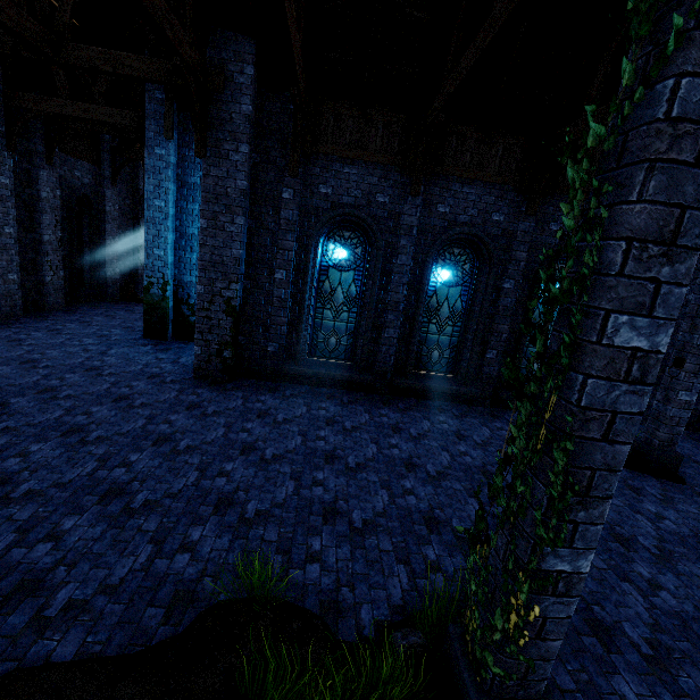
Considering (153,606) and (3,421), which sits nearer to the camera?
(153,606)

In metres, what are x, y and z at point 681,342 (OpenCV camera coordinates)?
(7.04, -0.16, 7.74)

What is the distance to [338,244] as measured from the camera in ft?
31.6

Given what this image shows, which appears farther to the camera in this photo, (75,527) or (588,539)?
(75,527)

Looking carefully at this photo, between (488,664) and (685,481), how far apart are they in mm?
8043

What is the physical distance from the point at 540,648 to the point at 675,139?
3367 millimetres

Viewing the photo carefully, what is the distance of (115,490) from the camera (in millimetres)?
5058

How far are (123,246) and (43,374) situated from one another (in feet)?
42.0

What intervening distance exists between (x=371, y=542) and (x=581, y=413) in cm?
355

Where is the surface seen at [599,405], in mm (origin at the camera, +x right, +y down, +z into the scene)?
(1509, 332, 2202)

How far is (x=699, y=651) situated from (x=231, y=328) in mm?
9347

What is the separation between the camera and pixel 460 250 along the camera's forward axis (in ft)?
32.3

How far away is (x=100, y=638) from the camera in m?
3.24

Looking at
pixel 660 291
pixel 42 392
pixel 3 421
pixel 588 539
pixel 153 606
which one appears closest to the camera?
pixel 660 291

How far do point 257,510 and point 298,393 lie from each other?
455 cm

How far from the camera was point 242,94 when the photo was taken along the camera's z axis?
7.91 m

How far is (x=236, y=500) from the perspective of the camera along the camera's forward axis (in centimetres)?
522

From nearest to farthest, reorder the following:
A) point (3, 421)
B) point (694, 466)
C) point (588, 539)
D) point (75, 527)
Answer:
point (588, 539) < point (75, 527) < point (3, 421) < point (694, 466)

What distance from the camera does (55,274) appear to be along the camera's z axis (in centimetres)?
1391

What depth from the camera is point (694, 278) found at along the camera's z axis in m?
9.95

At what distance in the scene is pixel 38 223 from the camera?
42.6 feet

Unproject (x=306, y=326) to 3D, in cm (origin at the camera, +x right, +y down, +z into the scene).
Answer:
(-116, -63, 968)
